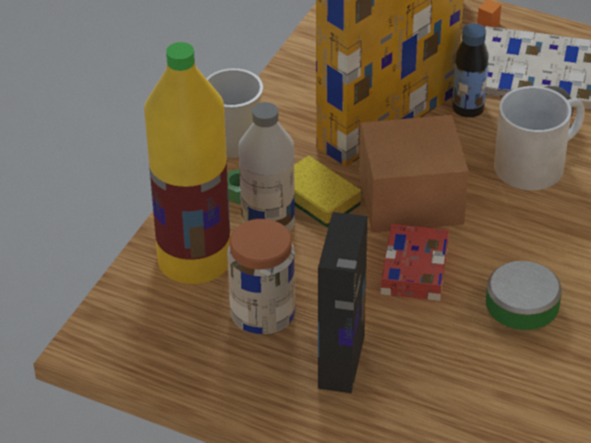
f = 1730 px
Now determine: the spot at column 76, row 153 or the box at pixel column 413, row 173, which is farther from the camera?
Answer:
The spot at column 76, row 153.
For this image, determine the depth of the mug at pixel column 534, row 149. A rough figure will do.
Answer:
209 centimeters.
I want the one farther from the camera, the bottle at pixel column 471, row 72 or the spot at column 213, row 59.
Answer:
The spot at column 213, row 59.
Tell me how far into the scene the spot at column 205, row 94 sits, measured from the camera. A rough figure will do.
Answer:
187 centimeters.
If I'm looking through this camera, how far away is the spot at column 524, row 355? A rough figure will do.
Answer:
194 centimeters.
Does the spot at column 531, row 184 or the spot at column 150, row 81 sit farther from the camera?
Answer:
The spot at column 150, row 81.
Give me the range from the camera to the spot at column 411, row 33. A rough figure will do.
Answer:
213 centimeters.
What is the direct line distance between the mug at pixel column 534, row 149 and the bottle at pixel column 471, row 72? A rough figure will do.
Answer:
15 centimeters.
